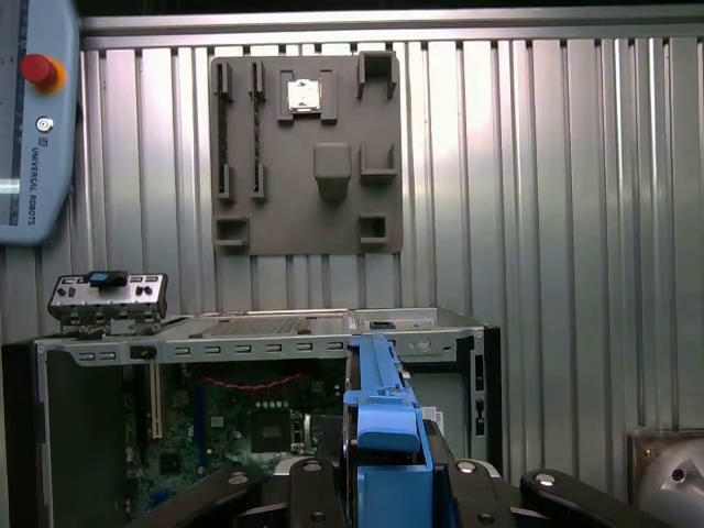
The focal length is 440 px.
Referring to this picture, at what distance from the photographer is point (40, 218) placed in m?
0.440

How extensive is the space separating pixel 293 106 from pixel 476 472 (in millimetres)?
426

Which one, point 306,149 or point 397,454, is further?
point 306,149

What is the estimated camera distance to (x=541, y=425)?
0.491 m

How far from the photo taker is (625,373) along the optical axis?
1.617 feet

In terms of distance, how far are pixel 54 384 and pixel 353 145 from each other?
0.349 meters

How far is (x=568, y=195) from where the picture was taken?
1.605 feet

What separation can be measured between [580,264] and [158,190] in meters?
0.478

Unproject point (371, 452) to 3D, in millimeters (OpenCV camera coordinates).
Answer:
(5, 51, 121)

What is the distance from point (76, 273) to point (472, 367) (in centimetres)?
42.8

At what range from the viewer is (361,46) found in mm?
479

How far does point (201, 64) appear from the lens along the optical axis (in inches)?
18.73

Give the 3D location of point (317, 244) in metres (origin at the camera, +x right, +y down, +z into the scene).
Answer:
(-0.038, -0.027, 0.475)

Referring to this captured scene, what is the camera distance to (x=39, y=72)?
0.420 m

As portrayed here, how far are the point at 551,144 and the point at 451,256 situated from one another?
0.171 meters

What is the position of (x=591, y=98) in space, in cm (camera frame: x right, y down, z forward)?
(27.1, -19.5, 48.9)

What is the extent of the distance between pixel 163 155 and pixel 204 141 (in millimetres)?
47

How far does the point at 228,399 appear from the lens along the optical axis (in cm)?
46.8

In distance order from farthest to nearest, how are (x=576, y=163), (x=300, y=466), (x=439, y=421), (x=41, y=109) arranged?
(x=576, y=163), (x=41, y=109), (x=439, y=421), (x=300, y=466)

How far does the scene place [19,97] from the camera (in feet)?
1.434

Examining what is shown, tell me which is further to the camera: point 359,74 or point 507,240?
point 507,240

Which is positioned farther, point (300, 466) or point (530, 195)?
point (530, 195)

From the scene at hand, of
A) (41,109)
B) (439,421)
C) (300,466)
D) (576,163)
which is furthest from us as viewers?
(576,163)
